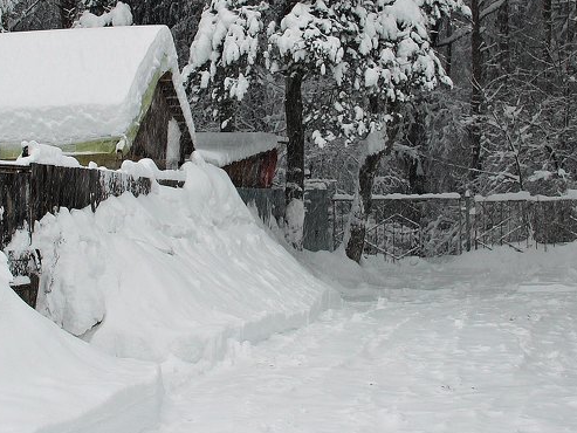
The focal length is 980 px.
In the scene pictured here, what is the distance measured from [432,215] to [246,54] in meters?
9.57

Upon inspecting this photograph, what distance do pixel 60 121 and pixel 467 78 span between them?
20523mm

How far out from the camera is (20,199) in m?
8.29

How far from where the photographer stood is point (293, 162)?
2036 centimetres

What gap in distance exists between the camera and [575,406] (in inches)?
292

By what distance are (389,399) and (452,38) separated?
66.6 feet

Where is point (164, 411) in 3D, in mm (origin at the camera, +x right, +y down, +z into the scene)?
(-920, 1439, 7336)

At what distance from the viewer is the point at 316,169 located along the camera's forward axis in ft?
109

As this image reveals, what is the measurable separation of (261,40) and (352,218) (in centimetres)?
585

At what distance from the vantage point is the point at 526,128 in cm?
2580

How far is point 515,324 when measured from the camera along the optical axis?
497 inches

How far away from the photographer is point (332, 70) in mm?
17843

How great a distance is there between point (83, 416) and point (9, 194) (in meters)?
2.78

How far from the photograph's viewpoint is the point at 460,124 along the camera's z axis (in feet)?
89.9

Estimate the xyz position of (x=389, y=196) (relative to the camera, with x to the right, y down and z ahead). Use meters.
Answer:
(2.62, -0.54, 25.70)

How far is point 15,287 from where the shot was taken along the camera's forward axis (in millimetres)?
8069

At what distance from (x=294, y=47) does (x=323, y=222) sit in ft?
27.5

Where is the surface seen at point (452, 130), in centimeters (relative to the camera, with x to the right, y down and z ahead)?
(496, -262, 2982)
